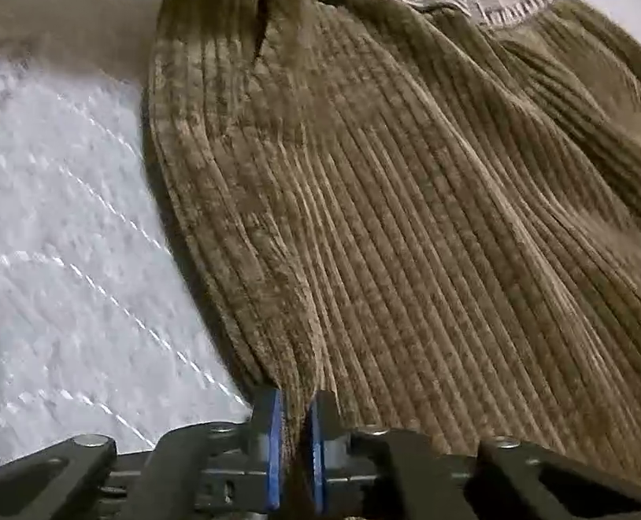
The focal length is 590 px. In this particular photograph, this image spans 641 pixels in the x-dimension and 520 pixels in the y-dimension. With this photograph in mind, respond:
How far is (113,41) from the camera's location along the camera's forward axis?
0.297 m

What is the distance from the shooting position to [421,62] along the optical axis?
271 millimetres

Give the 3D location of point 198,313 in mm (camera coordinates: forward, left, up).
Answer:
(198, 42, -18)

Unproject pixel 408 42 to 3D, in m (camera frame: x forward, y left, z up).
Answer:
(0.275, -0.044, 0.108)

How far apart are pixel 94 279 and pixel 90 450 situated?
12.4cm

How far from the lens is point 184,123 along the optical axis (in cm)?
22.9

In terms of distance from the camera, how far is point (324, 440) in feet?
0.339

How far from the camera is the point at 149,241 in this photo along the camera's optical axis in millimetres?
213

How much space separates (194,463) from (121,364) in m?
0.106

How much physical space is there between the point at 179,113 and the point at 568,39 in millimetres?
284

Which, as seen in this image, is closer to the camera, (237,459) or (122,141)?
(237,459)

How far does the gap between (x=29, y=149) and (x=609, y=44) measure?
385mm

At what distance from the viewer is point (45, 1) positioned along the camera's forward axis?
0.312 m

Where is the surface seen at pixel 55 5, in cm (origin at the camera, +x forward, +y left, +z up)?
(31.1, 16.2, 15.8)

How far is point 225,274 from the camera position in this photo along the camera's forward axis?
0.636 feet

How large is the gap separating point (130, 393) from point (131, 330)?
0.024 m

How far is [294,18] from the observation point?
27.0 centimetres

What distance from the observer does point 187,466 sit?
0.083m
